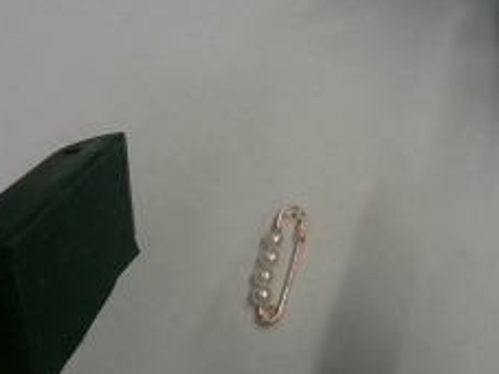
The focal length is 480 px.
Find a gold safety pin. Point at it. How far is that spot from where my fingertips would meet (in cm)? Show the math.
Where the fingertips would meet: pixel (342, 166), depth: about 11.2 cm
Gold safety pin: pixel (291, 212), depth: about 15.6 cm
Forward = object depth - fingertip depth = 15.6 - 11.2 = 4.4 cm
Right of the fingertips: about -1.2 cm
Down from the fingertips: about 1.8 cm
Distance = sqrt(forward^2 + right^2 + down^2) = sqrt(4.4^2 + (-1.2)^2 + 1.8^2) = 4.9 cm
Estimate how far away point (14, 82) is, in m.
0.17
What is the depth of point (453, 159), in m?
0.18
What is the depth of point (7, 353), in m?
0.06
